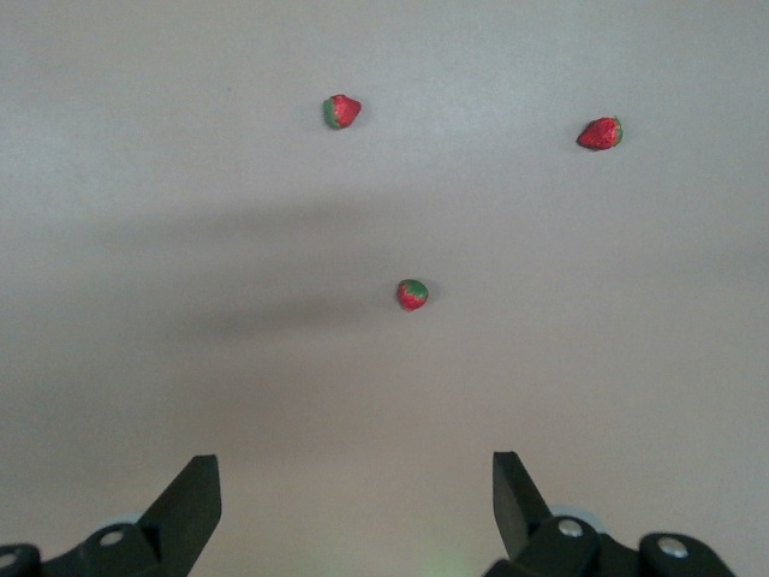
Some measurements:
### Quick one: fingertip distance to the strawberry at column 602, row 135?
My estimate: 42.6 cm.

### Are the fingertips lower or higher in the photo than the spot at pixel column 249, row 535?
In the photo, the fingertips appear higher than the spot at pixel column 249, row 535.

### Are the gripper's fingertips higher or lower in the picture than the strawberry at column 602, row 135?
The gripper's fingertips are lower in the picture.

